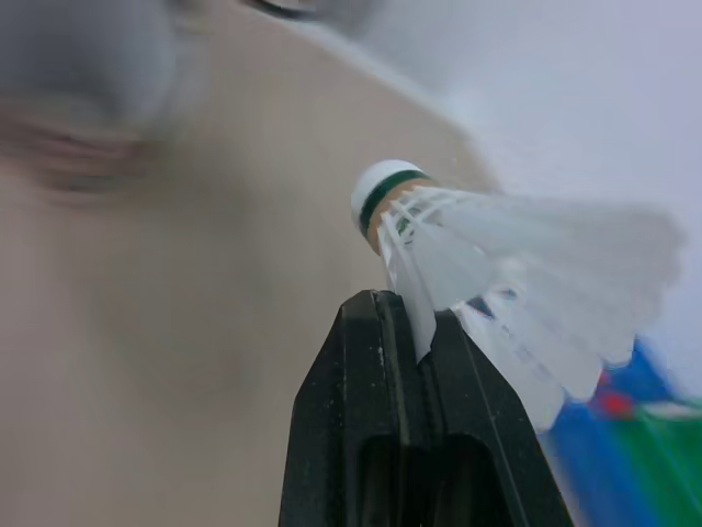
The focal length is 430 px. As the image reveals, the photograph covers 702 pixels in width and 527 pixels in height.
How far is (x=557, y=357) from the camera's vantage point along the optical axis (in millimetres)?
110

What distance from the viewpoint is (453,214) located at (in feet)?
0.358

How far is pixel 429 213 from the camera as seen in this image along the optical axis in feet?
0.353

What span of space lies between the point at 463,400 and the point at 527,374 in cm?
6.0

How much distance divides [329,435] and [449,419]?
0.016m

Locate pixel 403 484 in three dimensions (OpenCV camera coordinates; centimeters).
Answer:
(0.7, 3.0, 5.7)

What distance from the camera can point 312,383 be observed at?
0.211ft

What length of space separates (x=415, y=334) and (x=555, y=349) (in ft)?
0.193

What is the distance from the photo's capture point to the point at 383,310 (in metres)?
0.076

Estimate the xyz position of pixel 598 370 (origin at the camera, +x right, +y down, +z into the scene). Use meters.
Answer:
(0.063, 0.027, 0.109)

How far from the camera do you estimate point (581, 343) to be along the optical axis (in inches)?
4.39

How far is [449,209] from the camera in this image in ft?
0.358

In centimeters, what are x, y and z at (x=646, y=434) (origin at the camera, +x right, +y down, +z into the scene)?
(27.9, 16.2, 40.3)

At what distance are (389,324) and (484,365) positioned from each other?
16 mm

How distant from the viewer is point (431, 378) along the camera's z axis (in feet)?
0.210

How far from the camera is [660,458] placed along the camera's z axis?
38.9cm
